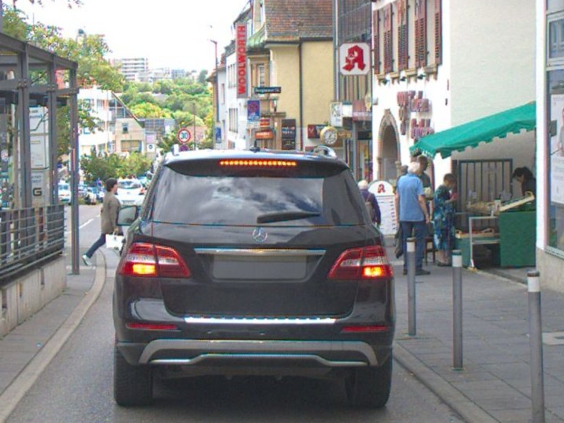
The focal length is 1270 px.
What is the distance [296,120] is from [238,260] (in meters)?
51.0

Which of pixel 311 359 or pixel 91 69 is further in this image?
pixel 91 69

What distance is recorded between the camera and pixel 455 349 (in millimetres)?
11709

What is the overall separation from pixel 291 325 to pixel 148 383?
1015 mm

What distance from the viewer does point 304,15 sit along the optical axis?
59.7 meters

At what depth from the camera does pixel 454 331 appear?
12933 mm

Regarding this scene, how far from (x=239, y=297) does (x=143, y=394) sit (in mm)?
1099

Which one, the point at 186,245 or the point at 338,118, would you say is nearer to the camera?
the point at 186,245

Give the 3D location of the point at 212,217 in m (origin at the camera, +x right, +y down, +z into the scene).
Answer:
(-0.44, 0.04, 8.09)

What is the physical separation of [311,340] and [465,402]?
1601mm

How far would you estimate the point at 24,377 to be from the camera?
32.7 ft

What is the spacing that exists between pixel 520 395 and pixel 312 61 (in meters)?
50.5

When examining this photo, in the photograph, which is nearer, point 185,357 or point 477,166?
point 185,357

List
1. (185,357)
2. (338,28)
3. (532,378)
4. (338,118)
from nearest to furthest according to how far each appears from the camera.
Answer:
1. (185,357)
2. (532,378)
3. (338,118)
4. (338,28)

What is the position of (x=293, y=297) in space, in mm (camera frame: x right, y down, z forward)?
(69, 516, 8034)

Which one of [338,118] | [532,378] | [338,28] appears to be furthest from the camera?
[338,28]

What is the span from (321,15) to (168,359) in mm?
52750

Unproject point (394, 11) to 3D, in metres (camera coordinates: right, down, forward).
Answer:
(2.60, -4.41, 29.50)

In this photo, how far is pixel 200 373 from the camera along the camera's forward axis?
27.2 ft

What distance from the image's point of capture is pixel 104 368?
34.7 ft

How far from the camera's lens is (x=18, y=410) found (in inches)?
336

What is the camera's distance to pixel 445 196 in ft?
73.0

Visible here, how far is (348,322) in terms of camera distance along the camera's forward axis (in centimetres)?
796
